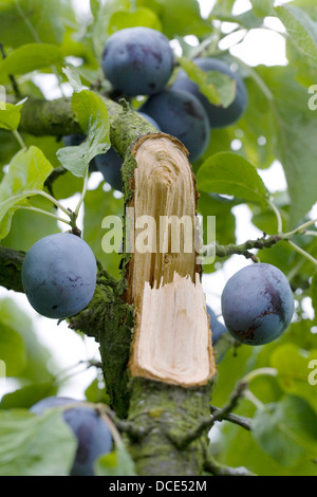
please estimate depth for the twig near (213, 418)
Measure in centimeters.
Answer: The twig near (213, 418) has a depth from the camera of 47 cm.
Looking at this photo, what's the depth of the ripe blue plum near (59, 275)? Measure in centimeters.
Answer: The ripe blue plum near (59, 275) appears at a camera distance of 54 cm.
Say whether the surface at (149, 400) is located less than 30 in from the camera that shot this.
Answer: yes
